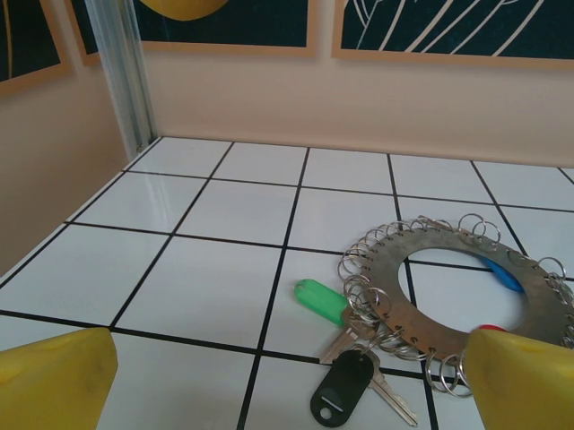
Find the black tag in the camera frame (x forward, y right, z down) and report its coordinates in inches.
[7.7, 1.3, 3.7]
